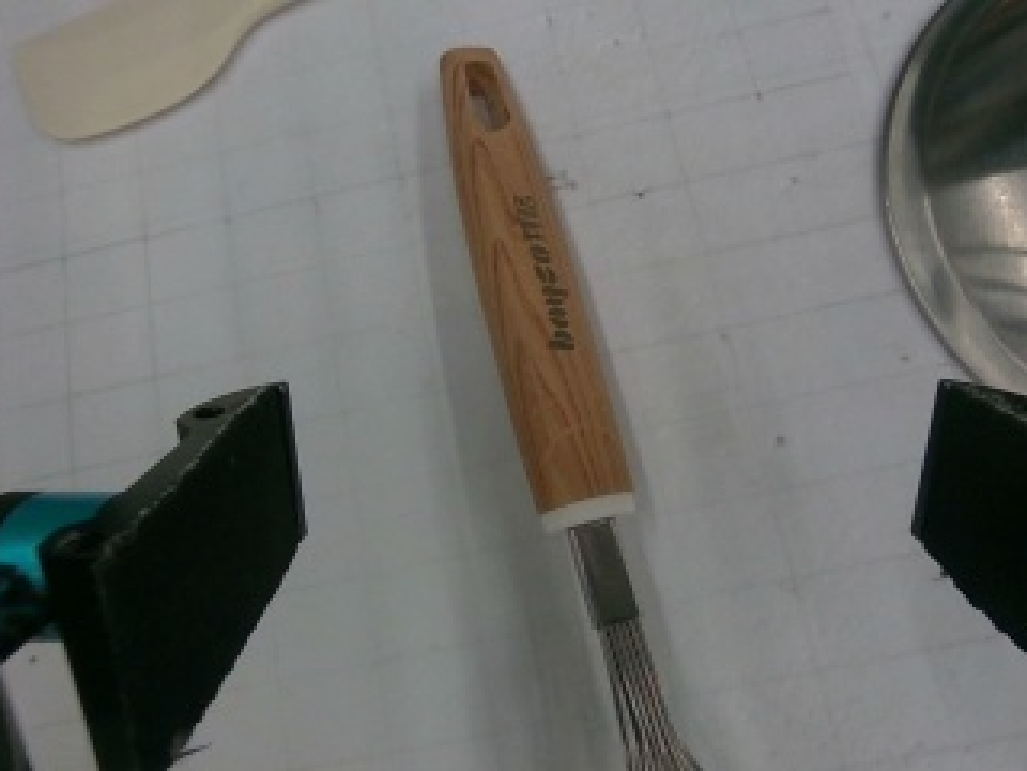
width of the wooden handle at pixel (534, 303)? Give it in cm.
2.1cm.
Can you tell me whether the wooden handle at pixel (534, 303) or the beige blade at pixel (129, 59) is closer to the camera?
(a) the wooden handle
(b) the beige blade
a
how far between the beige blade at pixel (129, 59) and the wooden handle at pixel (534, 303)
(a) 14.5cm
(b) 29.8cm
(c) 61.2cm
a
